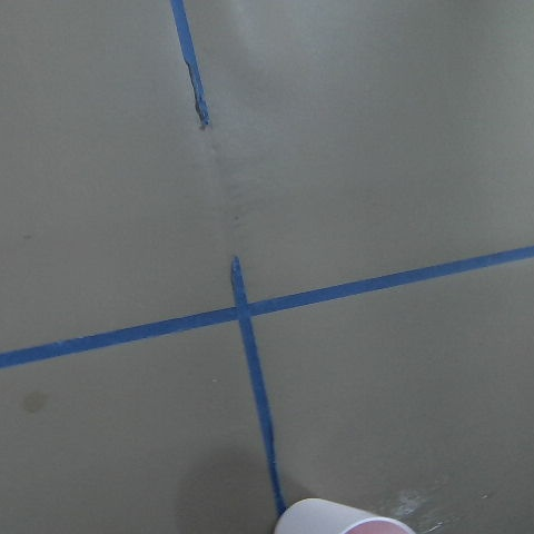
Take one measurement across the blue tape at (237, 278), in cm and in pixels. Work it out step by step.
Actual size ≈ 18.4 cm
Edges: (233, 262), (283, 511)
Size in the image = √((283 − 233)² + (511 − 262)²) = 254 px
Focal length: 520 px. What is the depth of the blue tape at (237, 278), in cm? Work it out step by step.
Depth = focal length × actual size ÷ size in the image = 520 × 18.4 ÷ 254 = 37.7 cm
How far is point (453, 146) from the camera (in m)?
0.459
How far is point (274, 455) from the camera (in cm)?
37.8
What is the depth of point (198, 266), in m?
0.384
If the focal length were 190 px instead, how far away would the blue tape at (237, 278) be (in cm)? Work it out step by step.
Depth = focal length × actual size ÷ size in the image = 190 × 18.4 ÷ 254 = 13.8 cm
